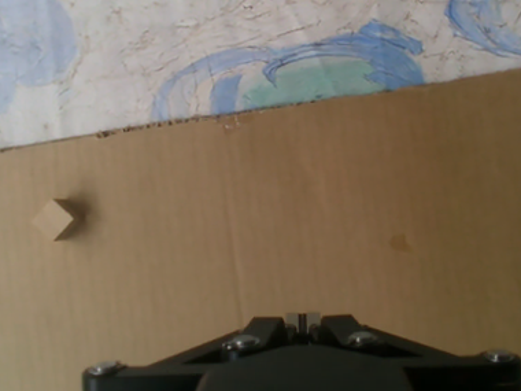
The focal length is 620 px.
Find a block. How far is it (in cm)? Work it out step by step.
Pixel: (56, 220)
Edges: (44, 205), (71, 232)
Apparent size = √((71 − 44)² + (232 − 205)²) = 38 px
Real size ≈ 2.4 cm
Distance from the camera = focal length × real size / apparent size = 620 × 2.4 / 38 = 39.2 cm
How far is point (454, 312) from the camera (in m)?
0.415
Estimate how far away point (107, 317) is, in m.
0.417
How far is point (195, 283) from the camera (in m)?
0.418
